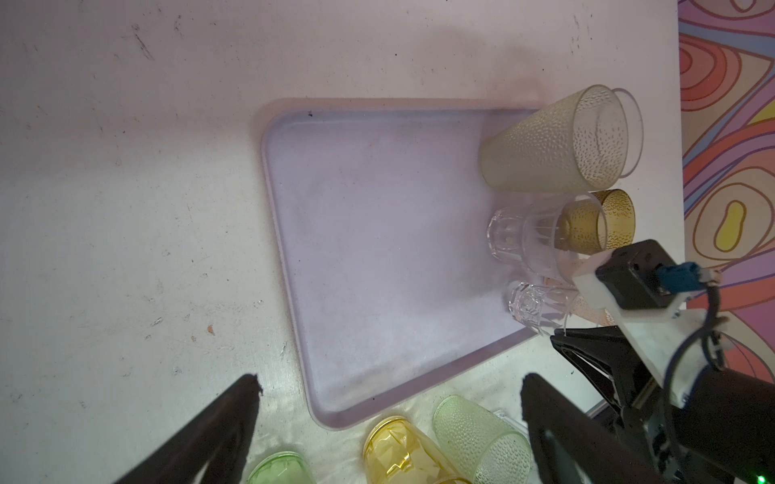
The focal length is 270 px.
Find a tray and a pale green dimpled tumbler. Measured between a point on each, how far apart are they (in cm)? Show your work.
Tray: at (383, 200), depth ≈ 26.6 cm
Pale green dimpled tumbler: at (488, 451), depth ≈ 23.8 cm
Difference across the image ≈ 22.9 cm
Depth difference = 26.6 - 23.8 = 2.8 cm
Total distance = √(difference across the image² + depth difference²) = √(22.9² + 2.8²) = 23.1 cm
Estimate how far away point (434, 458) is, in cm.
24.2
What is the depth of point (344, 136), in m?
0.246
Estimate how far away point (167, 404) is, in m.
0.204
